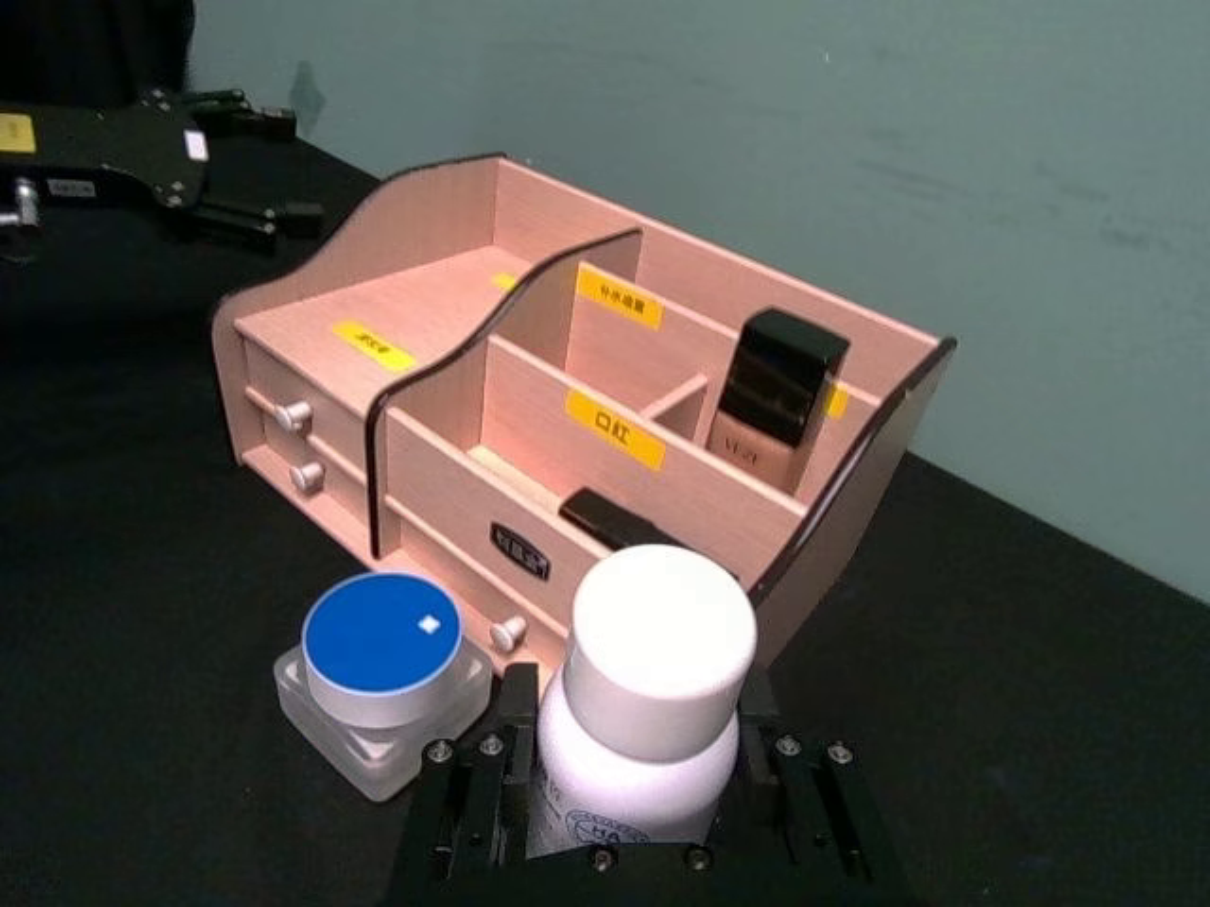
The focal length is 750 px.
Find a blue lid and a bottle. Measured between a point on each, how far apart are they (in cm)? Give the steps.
Blue lid: pixel (384, 632), depth ≈ 25.7 cm
Bottle: pixel (636, 717), depth ≈ 12.7 cm
Difference in the image plane ≈ 8.2 cm
Depth difference = 25.7 - 12.7 = 13.0 cm
Total distance = √(difference in the image plane² + depth difference²) = √(8.2² + 13.0²) = 15.4 cm
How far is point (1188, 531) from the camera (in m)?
0.430
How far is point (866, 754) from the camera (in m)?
0.309
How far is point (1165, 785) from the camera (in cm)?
31.8
